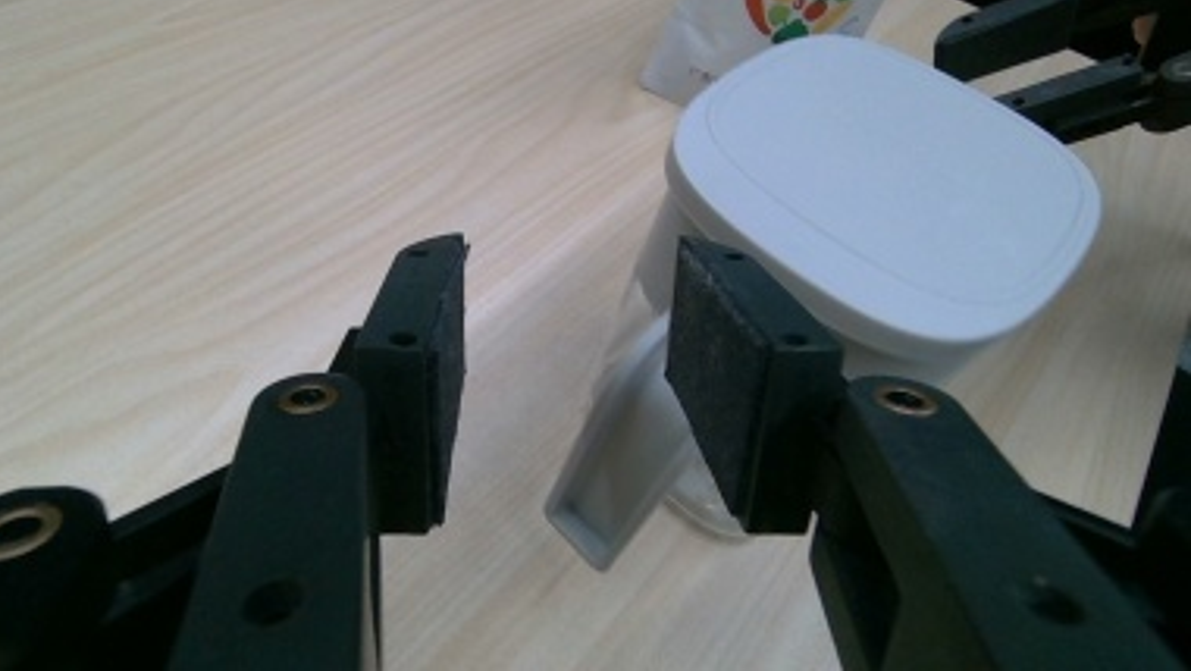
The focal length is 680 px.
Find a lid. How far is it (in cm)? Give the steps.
Pixel: (907, 202)
Opposite edges: (717, 82), (1046, 301)
Size in the image = √((1046 − 717)² + (301 − 82)²) = 395 px
True size ≈ 7.3 cm
Distance from the camera = focal length × true size ÷ size in the image = 680 × 7.3 ÷ 395 = 12.6 cm
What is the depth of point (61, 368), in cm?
20.8
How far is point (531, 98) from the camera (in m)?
0.323
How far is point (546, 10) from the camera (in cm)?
37.4
